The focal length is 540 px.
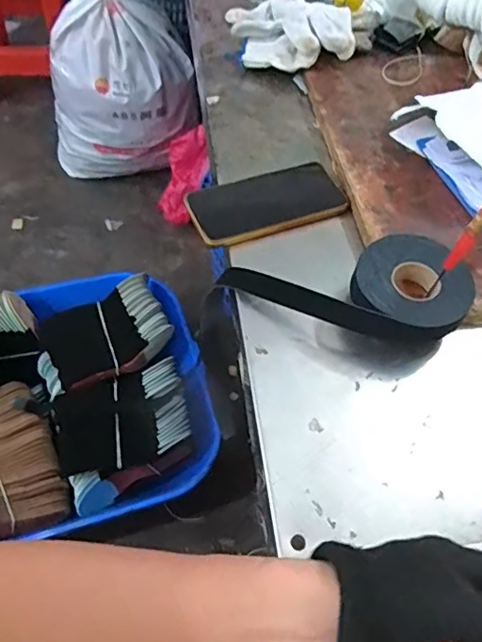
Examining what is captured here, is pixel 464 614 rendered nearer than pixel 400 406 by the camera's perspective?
Yes

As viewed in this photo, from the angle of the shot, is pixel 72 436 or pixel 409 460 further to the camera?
pixel 72 436

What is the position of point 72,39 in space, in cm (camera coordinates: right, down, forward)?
(-40.7, -67.9, 129.6)

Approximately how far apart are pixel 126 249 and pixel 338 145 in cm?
100.6

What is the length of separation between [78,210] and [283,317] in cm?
127.5

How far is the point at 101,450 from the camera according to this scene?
93.6 centimetres

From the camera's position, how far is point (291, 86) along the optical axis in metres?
0.705

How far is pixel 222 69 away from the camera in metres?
0.716

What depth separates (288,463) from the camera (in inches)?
16.07

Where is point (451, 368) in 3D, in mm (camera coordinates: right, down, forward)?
(183, 42, 469)

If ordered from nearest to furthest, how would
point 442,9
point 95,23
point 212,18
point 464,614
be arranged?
point 464,614, point 442,9, point 212,18, point 95,23

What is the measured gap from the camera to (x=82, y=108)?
139.6 cm

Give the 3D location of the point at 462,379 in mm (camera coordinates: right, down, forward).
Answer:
(191, 51, 464)

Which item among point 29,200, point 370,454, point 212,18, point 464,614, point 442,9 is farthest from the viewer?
point 29,200

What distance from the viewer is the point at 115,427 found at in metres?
0.935

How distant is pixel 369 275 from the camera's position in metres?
0.466

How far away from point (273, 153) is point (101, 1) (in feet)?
3.120

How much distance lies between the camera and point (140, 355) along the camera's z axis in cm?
102.0

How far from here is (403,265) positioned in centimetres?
47.7

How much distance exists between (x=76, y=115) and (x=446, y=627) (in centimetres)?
149.1

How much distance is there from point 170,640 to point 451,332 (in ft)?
1.128

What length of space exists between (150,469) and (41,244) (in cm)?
74.6

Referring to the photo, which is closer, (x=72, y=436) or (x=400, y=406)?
(x=400, y=406)
